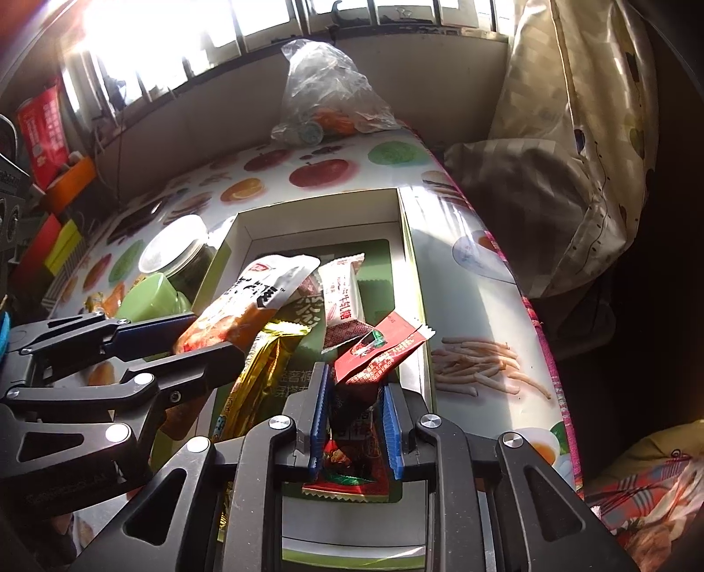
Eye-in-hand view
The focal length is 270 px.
Of the two, the point at (339, 144) and the point at (351, 459), which one is farther back? Answer in a sentence.
Out of the point at (339, 144) and the point at (351, 459), the one further from the camera is the point at (339, 144).
depth check: the point at (210, 376) beyond the point at (287, 70)? Reply YES or NO.
NO
What's the extra depth of the point at (458, 254) beyond the point at (448, 388)? Round it. Answer in a sentence.
Subtracting the depth of the point at (448, 388) from that of the point at (458, 254) gives 6 cm.
Quick one: depth of the point at (377, 518)? Round it. Answer in a sentence.
As far as I can tell, the point at (377, 518) is 10 cm from the camera.
How far off is the point at (377, 518) from the point at (458, 254)? Round it. Answer in a sentence.
distance from the point at (458, 254) to the point at (377, 518) is roughly 18 cm
I'd like to know the distance between the point at (210, 376) and the point at (339, 144). Round it. Answer in a sentence.
The distance from the point at (210, 376) to the point at (339, 144) is 41 cm.
